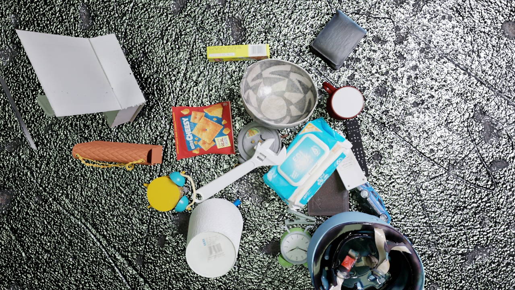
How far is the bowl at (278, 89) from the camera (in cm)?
85.2
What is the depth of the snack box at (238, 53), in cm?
88.2
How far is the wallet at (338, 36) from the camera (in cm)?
87.2
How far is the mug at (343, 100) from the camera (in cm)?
84.8
